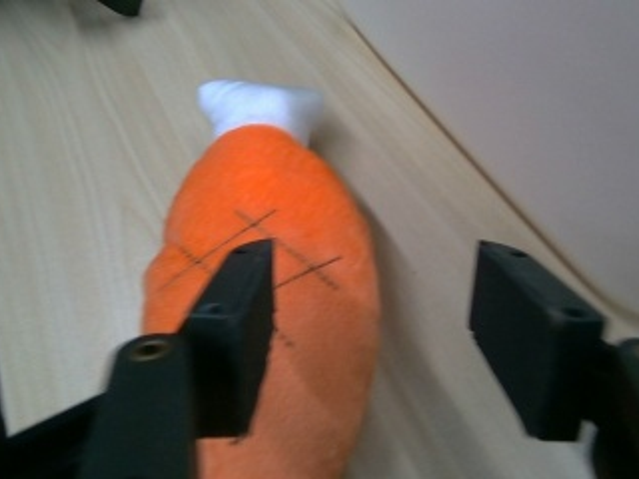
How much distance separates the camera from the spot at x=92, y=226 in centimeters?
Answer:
20.3 cm
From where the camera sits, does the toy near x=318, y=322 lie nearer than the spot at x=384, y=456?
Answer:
yes
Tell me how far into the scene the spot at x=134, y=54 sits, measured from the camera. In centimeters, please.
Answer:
25.9 cm
